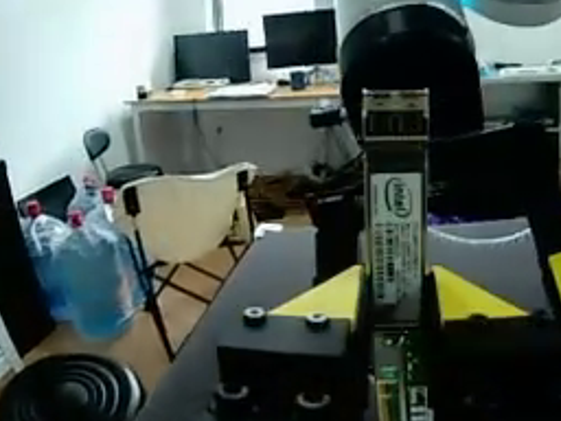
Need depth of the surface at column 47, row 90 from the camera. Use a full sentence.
Looking through the camera, the surface at column 47, row 90 is about 216.2 cm away.
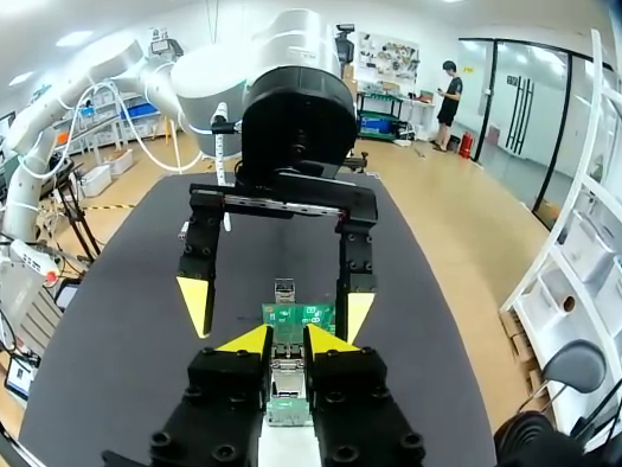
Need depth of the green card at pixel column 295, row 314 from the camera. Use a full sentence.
Looking through the camera, the green card at pixel column 295, row 314 is about 18.5 cm away.
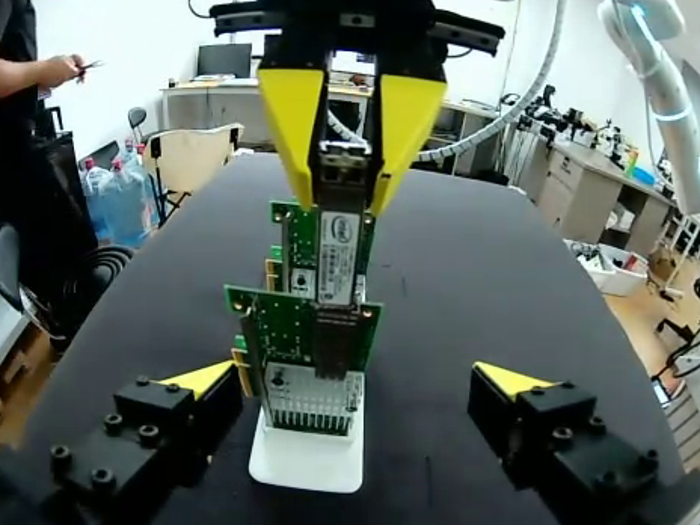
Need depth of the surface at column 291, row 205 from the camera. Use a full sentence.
Looking through the camera, the surface at column 291, row 205 is about 18.7 cm away.
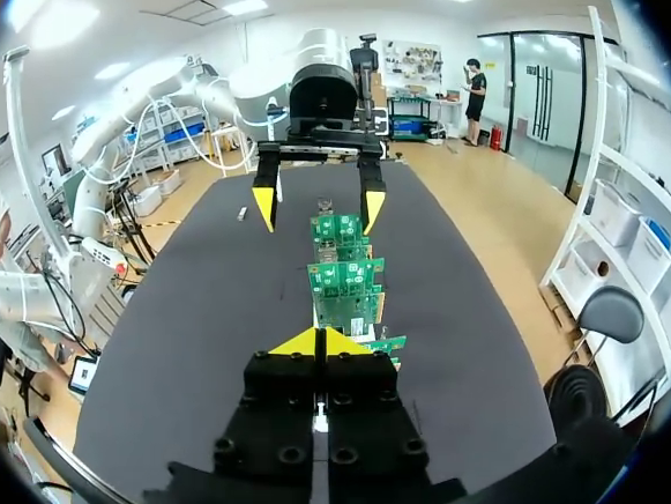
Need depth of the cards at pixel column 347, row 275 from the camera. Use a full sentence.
Looking through the camera, the cards at pixel column 347, row 275 is about 20.9 cm away.
